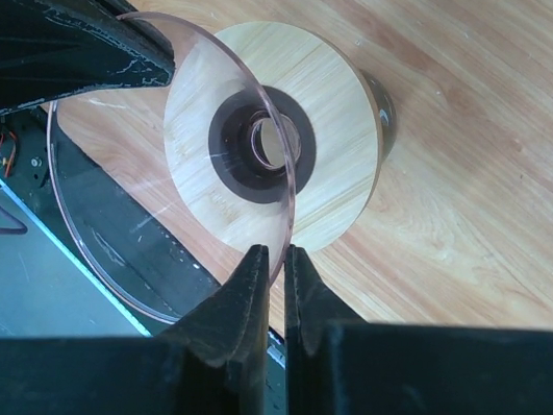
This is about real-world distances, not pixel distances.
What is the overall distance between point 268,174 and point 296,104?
0.035 metres

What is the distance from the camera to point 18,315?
605mm

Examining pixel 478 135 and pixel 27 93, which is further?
pixel 478 135

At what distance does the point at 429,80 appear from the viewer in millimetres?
313

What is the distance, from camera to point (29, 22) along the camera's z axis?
0.426ft

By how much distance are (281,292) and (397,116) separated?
0.621 ft

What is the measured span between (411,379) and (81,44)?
0.487 ft

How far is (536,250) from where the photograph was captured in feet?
1.029

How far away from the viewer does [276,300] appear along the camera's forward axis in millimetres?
419

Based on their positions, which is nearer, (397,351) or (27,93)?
(397,351)

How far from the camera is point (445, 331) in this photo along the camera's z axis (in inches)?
1.35

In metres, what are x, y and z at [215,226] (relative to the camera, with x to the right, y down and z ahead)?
(-0.028, 0.009, 0.201)

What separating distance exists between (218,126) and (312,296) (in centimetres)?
11.9

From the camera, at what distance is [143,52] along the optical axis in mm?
157

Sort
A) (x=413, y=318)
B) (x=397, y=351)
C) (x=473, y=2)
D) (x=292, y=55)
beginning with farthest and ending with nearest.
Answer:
1. (x=413, y=318)
2. (x=473, y=2)
3. (x=292, y=55)
4. (x=397, y=351)

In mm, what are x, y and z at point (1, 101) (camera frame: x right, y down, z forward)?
(-94, -36, 151)

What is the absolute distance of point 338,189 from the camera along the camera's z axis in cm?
21.2

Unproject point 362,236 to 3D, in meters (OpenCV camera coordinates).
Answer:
(0.071, 0.023, 0.366)

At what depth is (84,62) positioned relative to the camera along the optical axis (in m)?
0.153

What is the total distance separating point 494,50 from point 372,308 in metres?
0.217

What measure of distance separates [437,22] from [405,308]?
218mm

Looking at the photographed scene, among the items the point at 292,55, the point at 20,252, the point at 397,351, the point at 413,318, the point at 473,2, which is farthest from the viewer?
the point at 20,252

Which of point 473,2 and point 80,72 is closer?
point 80,72
